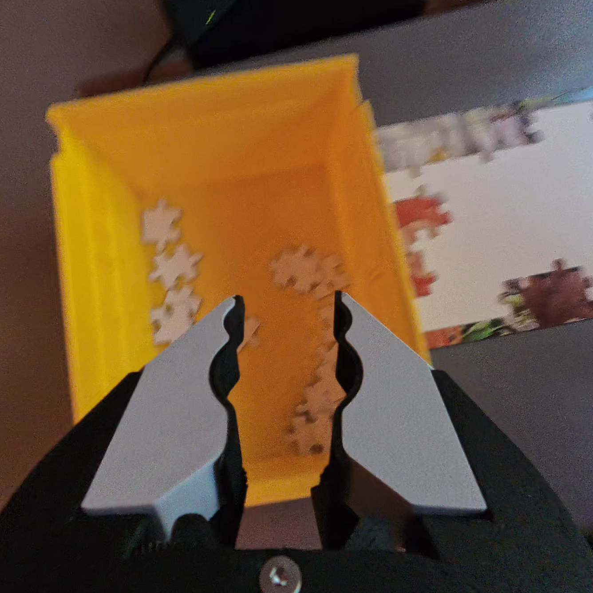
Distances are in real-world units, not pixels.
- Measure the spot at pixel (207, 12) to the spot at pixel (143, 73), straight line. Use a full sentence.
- A string stretched from the spot at pixel (207, 12) to the spot at pixel (143, 73) would measure 8.4 cm.
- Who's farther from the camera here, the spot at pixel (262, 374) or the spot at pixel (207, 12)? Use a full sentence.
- Seen from the camera, of the spot at pixel (262, 374) and the spot at pixel (207, 12) the further one is the spot at pixel (207, 12).
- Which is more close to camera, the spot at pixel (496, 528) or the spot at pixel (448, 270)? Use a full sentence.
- From the camera's viewpoint, the closer of the spot at pixel (496, 528) and the spot at pixel (448, 270) is the spot at pixel (496, 528).
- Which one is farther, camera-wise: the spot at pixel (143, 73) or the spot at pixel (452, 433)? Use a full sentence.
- Between the spot at pixel (143, 73) and the spot at pixel (452, 433), the object deeper in the scene is the spot at pixel (143, 73).
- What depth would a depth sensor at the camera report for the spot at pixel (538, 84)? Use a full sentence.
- The z-distance from the camera to the spot at pixel (538, 84) is 37.2 cm.
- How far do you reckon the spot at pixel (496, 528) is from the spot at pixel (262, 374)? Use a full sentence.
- The 3D distance between the spot at pixel (496, 528) and the spot at pixel (262, 374) comes to 26.0 cm.
